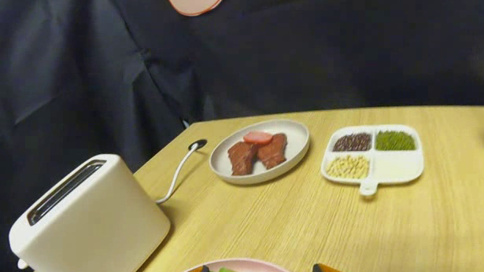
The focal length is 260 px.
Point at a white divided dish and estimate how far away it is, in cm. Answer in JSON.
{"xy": [393, 165], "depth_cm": 33.9}
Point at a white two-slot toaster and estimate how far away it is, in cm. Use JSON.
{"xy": [89, 232], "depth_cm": 25.8}
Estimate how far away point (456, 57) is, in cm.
42.0
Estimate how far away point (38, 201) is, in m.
0.272
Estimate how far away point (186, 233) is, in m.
0.376
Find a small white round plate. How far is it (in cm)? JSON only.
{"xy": [278, 126], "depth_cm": 56.8}
